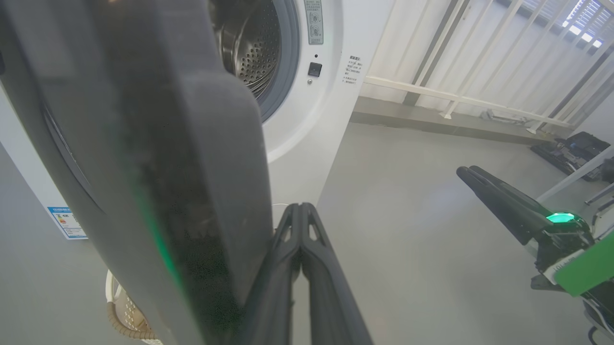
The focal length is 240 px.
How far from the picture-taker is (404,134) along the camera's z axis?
1.460 meters

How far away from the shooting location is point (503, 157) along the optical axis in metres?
1.548

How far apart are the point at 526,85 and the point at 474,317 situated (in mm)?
1861

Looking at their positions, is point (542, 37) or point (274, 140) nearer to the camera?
point (274, 140)

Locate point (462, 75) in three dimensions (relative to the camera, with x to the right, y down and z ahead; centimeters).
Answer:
(100.4, -58.0, 150.5)

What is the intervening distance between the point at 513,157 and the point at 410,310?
5.213ft

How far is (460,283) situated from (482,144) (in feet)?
4.386

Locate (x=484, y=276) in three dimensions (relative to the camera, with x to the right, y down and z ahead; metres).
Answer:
(0.564, 0.352, 0.731)

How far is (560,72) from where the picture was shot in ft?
5.433

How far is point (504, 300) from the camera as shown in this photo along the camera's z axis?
2.227 ft

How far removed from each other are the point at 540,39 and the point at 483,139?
71.0 centimetres

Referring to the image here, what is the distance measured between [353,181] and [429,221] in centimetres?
31.2

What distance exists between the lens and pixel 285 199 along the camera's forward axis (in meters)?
0.569

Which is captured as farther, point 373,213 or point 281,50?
point 373,213

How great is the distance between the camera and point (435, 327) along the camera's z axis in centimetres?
57.6

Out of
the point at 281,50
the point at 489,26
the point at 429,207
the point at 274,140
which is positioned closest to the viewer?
the point at 281,50

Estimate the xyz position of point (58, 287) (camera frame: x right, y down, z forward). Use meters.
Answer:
(-0.510, 0.252, 0.460)

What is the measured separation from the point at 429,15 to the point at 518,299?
1328 millimetres

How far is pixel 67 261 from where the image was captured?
502 mm

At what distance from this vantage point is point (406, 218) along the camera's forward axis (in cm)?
86.4

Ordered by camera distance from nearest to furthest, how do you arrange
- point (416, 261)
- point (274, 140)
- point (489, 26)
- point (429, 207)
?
point (274, 140), point (416, 261), point (429, 207), point (489, 26)

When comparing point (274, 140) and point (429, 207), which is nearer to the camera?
point (274, 140)

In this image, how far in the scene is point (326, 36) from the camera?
35.9cm
